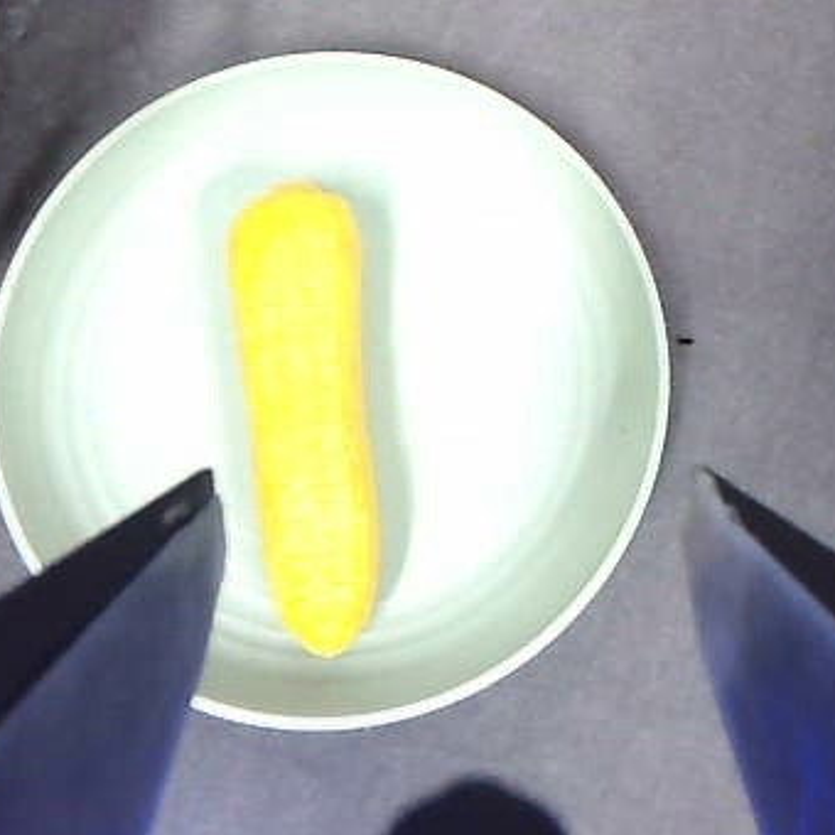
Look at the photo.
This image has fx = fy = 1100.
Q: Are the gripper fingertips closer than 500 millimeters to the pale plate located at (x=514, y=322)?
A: Yes.
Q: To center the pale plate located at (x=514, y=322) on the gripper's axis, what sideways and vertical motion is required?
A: Right 18 millimeters; down 68 millimeters.
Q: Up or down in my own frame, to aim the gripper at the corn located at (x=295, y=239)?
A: Down.
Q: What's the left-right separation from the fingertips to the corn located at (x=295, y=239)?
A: Left 47 millimeters.
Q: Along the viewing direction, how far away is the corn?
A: 323 millimeters.
